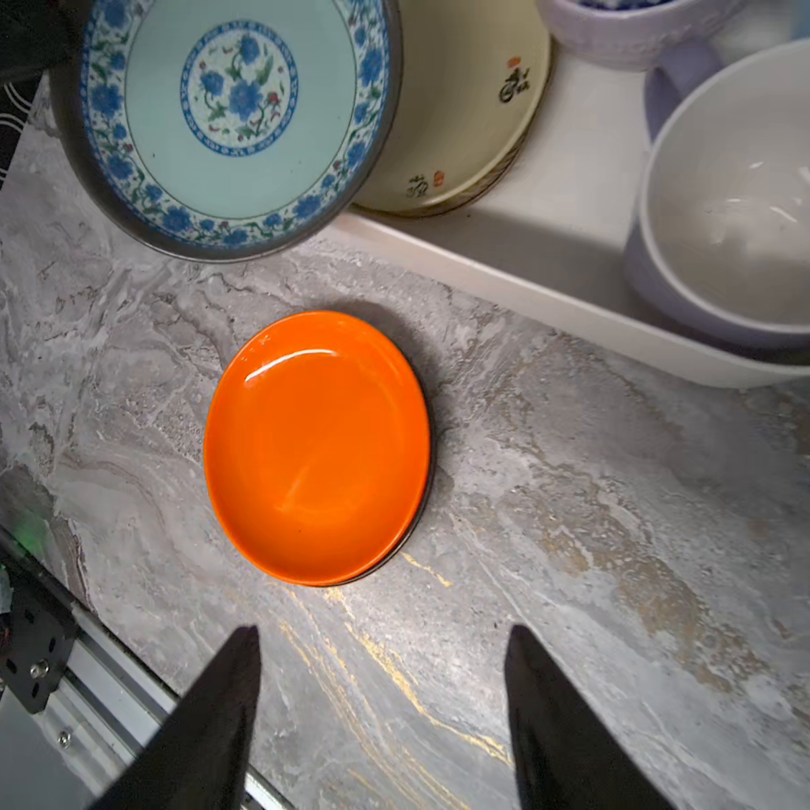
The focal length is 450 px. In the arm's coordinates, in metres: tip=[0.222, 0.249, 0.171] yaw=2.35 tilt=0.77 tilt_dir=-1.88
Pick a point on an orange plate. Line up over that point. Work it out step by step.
Orange plate: at (318, 417)
Where the gripper would land: (501, 552)
Error right in the picture: about -0.109 m
Error up in the picture: about 0.074 m
Picture right, in the arm's axes = (cos(yaw), sin(yaw)) = (cos(2.35), sin(2.35)) = (-0.703, 0.711)
Picture up, in the arm's axes = (-sin(yaw), cos(yaw)) = (-0.711, -0.703)
Move = error right * picture right + error up * picture up = -0.109 * (-0.703, 0.711) + 0.074 * (-0.711, -0.703) = (0.024, -0.130) m
Goal = tip + move = (0.222, 0.249) + (0.024, -0.130) = (0.246, 0.119) m
Distance to move = sqrt(0.024^2 + (-0.130)^2) = 0.132 m
Lined up before the move (within 0.02 m)? 0.132 >= 0.02, so no
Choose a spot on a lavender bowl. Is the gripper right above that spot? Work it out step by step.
Lavender bowl: at (620, 40)
Where the gripper would land: (501, 552)
Error right in the picture: about 0.074 m
Error up in the picture: about 0.215 m
Picture right, in the arm's axes = (cos(yaw), sin(yaw)) = (cos(2.35), sin(2.35)) = (-0.703, 0.711)
Picture up, in the arm's axes = (-sin(yaw), cos(yaw)) = (-0.711, -0.703)
Move = error right * picture right + error up * picture up = 0.074 * (-0.703, 0.711) + 0.215 * (-0.711, -0.703) = (-0.205, -0.099) m
Goal = tip + move = (0.222, 0.249) + (-0.205, -0.099) = (0.017, 0.150) m
Distance to move = sqrt((-0.205)^2 + (-0.099)^2) = 0.228 m
Lined up (within 0.02 m)? 0.228 >= 0.02, so no
